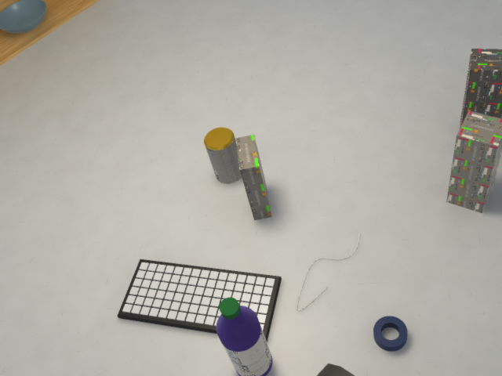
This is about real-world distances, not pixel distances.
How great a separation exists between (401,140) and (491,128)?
289 millimetres

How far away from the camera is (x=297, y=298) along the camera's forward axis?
107.6 cm

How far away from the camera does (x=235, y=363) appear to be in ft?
3.11

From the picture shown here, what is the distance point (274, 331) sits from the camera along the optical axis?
41.18 inches

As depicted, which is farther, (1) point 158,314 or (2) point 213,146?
(2) point 213,146

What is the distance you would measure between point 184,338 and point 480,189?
62.3cm

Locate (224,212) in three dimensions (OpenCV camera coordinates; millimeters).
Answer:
(-57, 54, 1238)

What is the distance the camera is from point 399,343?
3.192ft

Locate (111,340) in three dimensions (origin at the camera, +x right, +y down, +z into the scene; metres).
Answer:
(-0.266, 0.292, 1.093)

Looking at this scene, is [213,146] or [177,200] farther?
[177,200]

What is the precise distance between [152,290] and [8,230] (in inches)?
16.64

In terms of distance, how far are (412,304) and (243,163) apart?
1.327 ft

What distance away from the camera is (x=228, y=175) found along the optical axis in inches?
49.53

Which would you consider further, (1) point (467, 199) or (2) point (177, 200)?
(2) point (177, 200)

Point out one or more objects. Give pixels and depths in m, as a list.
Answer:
- box [475, 161]: 1.029 m

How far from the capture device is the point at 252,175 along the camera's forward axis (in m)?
1.10

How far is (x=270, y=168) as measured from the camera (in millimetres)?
1294

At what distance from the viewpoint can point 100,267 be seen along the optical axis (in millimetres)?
1204
